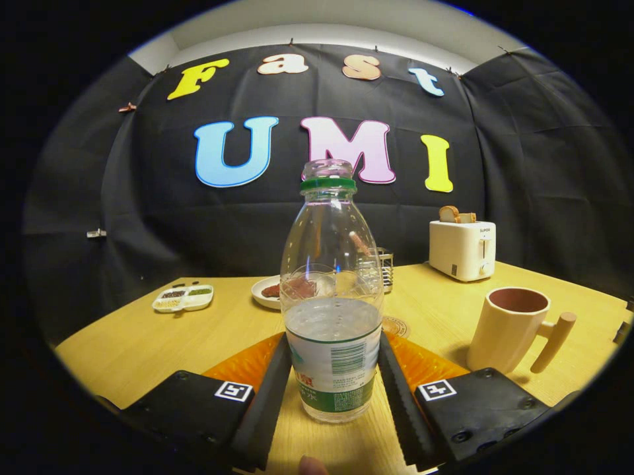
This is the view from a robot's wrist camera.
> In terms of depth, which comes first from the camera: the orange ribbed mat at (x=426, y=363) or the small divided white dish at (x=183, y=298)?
The orange ribbed mat.
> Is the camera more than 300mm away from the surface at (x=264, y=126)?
Yes.
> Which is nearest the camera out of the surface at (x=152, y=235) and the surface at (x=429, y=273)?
The surface at (x=429, y=273).
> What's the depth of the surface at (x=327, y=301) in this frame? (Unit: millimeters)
About 100mm.
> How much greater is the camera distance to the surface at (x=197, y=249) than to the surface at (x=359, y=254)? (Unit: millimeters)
About 540mm.
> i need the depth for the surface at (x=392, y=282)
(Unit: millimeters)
About 494mm.
